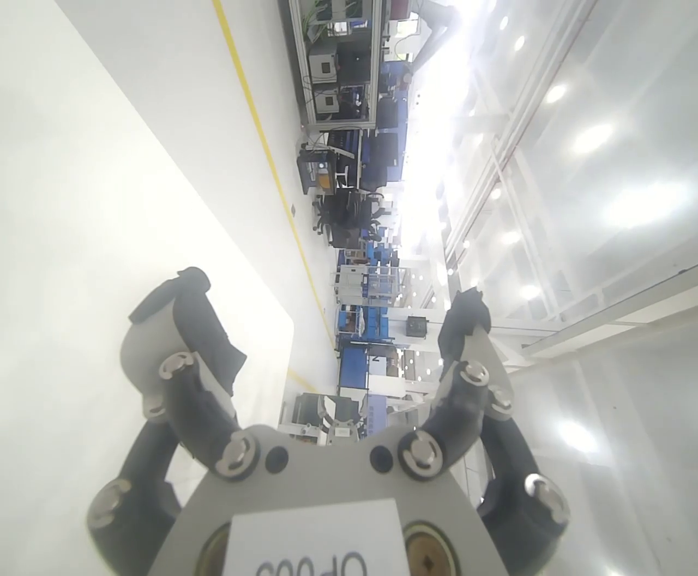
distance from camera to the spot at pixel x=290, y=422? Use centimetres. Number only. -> 314.4
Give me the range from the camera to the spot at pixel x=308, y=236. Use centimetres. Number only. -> 358.5
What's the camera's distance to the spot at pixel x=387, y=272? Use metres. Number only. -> 6.696
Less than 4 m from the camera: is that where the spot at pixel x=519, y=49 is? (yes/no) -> No.
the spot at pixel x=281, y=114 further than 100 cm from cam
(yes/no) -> Yes.
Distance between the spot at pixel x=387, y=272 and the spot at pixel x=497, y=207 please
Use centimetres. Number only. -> 364.0
